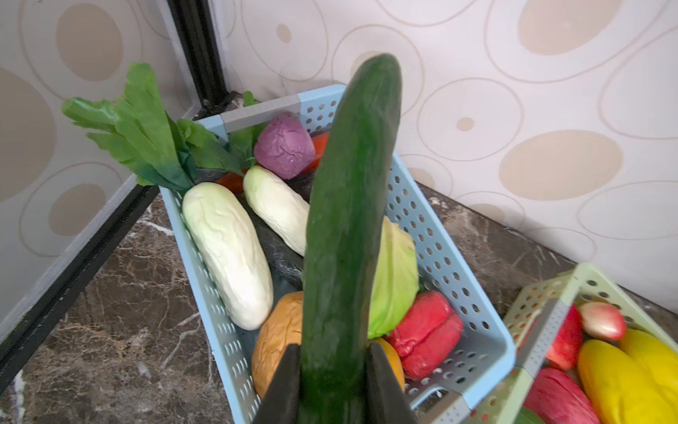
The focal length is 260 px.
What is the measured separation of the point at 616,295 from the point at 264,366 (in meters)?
0.350

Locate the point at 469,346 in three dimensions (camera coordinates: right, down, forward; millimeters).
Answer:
(117, 113, 236)

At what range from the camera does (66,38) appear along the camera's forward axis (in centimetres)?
20.1

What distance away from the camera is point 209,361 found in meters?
0.233

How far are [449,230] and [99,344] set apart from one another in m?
0.392

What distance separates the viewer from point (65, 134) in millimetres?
228

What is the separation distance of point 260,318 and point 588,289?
343 millimetres

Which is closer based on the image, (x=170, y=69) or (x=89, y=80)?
(x=89, y=80)

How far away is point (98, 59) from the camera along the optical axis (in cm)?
22.9

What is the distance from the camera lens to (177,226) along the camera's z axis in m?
0.193

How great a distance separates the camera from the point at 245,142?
255 mm

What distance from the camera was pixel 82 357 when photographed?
0.215 m

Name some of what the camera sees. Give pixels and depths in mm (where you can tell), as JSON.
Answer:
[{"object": "cabbage", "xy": [394, 277], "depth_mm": 184}, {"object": "green leaf", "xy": [137, 130], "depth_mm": 188}, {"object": "cucumber", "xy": [349, 206]}]

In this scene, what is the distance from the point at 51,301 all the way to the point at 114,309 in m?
0.101

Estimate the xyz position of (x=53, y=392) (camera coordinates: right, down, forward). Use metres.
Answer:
(-0.235, 0.139, 0.202)

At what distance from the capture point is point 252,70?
337 mm

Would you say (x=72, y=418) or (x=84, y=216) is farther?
(x=84, y=216)

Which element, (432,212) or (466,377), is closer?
(466,377)
